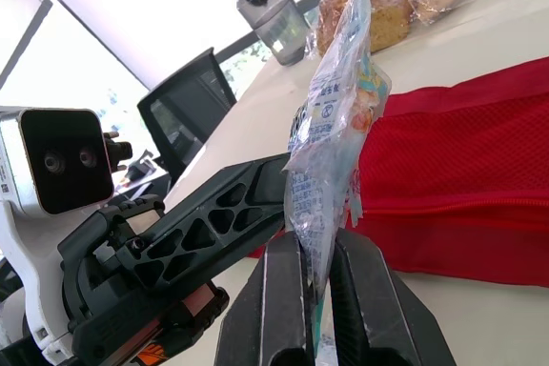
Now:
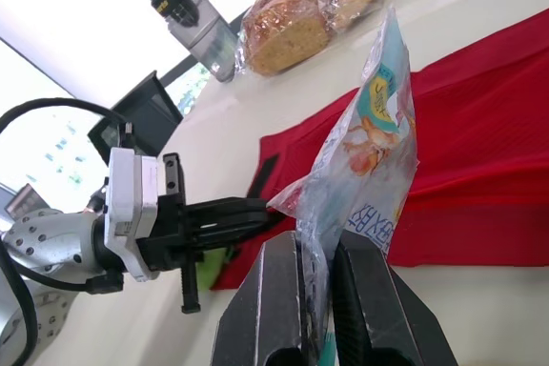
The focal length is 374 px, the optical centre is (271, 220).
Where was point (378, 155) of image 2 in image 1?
moved
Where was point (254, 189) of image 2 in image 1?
hidden
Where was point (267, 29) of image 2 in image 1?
hidden
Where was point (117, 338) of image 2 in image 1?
hidden
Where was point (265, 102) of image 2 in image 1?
hidden
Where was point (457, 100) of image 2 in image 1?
out of view
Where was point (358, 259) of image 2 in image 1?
on the gripper
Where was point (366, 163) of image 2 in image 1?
moved
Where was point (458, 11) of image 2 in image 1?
out of view
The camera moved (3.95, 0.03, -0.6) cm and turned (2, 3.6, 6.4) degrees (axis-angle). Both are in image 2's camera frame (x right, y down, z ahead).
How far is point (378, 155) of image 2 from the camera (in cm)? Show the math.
Match in image 1: it moved, so can't triangulate
Estimated depth ≈ 9.0 cm
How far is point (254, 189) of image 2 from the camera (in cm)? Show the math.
Match in image 1: hidden, so can't triangulate
Estimated depth ≈ 36.4 cm
